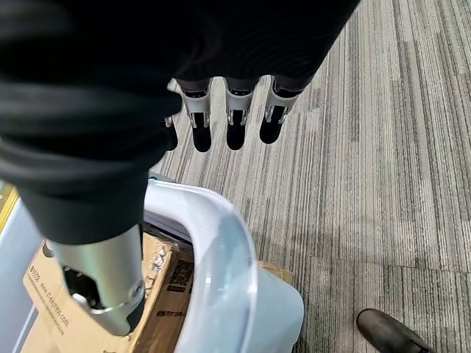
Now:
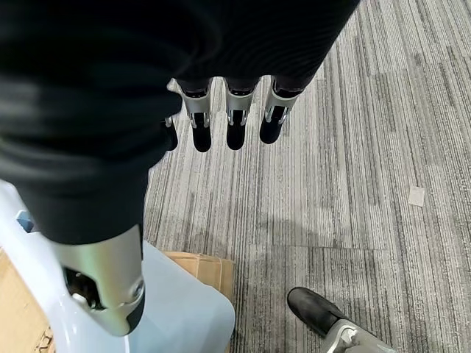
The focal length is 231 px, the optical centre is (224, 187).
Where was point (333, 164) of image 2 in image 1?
[415, 172]
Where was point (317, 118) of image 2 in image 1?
[393, 122]
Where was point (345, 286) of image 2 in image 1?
[429, 313]
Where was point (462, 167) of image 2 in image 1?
out of view
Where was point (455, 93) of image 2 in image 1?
out of view
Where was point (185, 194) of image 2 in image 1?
[241, 200]
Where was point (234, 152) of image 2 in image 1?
[293, 158]
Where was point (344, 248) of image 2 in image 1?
[428, 268]
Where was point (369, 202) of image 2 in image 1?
[462, 217]
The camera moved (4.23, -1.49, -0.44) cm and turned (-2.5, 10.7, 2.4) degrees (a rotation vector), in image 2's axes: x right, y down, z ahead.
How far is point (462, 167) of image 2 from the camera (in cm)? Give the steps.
Match in image 1: out of view, so can't triangulate
Depth ≈ 51.6 cm
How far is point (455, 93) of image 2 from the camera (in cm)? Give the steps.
Match in image 1: out of view, so can't triangulate
Depth ≈ 56.4 cm
